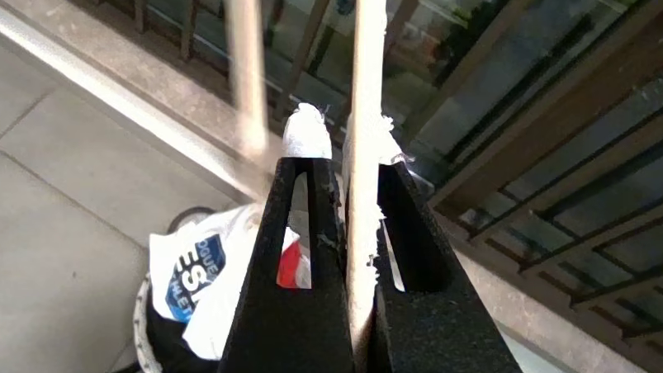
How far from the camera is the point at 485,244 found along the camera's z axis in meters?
1.213

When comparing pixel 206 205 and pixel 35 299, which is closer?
pixel 35 299

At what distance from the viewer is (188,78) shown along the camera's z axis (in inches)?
48.64

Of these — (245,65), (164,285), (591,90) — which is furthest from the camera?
(245,65)

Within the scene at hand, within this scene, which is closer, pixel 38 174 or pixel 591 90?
pixel 591 90

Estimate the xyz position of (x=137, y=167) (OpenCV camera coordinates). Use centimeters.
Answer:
(-52.8, -5.3, 141.7)

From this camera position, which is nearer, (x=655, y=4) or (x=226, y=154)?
(x=655, y=4)

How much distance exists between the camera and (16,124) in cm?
136.8

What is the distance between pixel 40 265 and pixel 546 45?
1185 millimetres

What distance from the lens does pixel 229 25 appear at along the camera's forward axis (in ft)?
3.550

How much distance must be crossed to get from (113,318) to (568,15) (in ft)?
3.706

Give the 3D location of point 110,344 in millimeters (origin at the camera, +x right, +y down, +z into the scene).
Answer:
(-517, 367, 1236)

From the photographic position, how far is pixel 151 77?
1.218 meters

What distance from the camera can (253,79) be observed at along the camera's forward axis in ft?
3.882

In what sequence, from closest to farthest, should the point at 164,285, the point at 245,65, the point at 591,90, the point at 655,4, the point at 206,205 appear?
the point at 655,4, the point at 591,90, the point at 164,285, the point at 245,65, the point at 206,205

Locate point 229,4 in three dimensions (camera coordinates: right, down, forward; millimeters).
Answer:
(-204, -360, 1023)

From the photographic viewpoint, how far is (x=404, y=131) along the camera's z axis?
3.559 ft

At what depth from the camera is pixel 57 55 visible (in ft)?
4.469

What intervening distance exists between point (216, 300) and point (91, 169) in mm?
683

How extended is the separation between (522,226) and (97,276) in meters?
0.985

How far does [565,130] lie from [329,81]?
44.3 cm

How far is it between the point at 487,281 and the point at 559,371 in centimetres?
31.1

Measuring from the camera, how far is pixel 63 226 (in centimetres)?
130.6
